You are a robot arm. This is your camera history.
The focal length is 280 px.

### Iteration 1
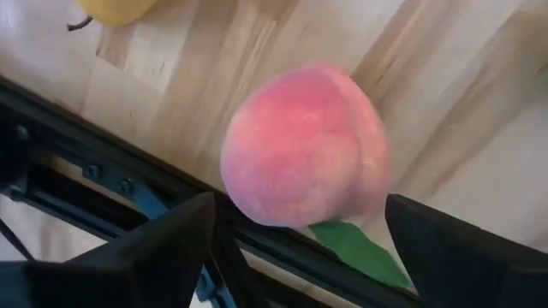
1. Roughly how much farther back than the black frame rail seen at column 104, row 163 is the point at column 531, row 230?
Approximately 37 mm
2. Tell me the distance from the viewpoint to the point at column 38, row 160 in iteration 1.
Approximately 189 mm
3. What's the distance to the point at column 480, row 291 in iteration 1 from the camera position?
Approximately 63 mm

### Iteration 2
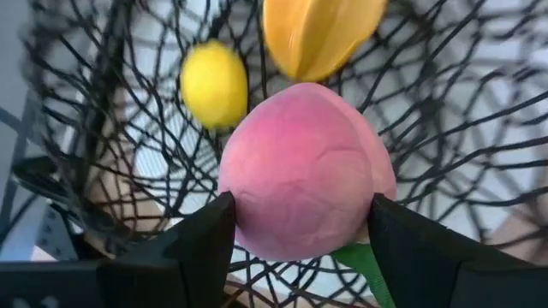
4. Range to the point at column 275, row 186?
Approximately 96 mm
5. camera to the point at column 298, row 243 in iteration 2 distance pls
Approximately 100 mm
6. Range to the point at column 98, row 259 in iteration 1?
Approximately 57 mm
